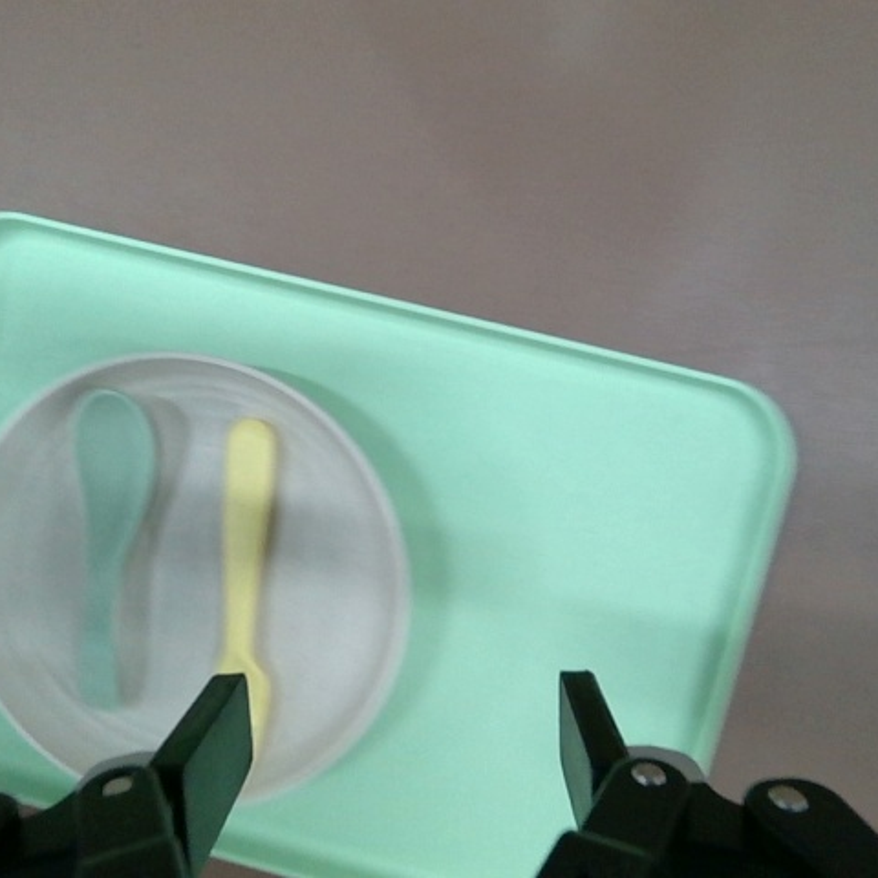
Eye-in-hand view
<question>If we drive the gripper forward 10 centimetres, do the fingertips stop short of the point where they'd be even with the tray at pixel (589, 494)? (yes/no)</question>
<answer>Yes</answer>
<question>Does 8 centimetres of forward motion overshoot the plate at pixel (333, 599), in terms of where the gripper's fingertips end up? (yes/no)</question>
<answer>No</answer>
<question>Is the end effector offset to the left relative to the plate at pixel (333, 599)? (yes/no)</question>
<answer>No</answer>
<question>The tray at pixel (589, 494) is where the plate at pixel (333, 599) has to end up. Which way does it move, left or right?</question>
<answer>Right</answer>
